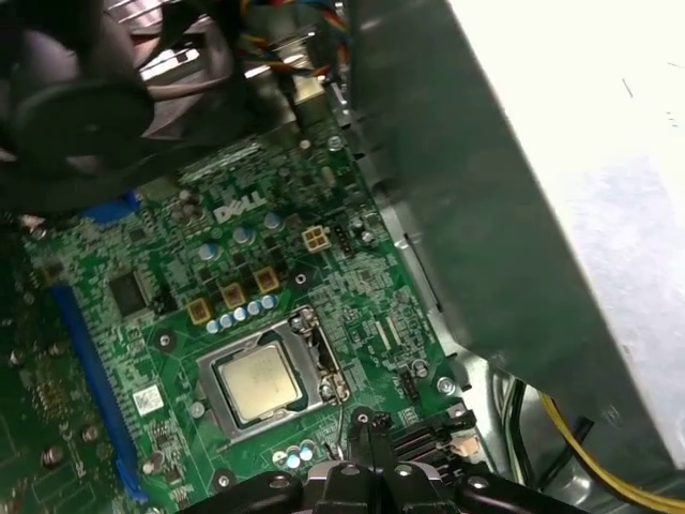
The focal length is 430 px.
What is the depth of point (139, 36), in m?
0.127
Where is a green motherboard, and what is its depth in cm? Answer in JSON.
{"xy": [250, 307], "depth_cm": 20.4}
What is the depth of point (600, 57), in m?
0.071
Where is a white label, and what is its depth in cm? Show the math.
Pixel: (148, 401)
Edge pixels: (136, 405), (160, 395)
Size in the image = sqrt((160 - 136)^2 + (405 - 395)^2) = 26 px
Physical size ≈ 1.3 cm
Distance = focal length * physical size / size in the image = 430 * 1.3 / 26 = 21.5 cm
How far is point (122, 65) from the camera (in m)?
0.113
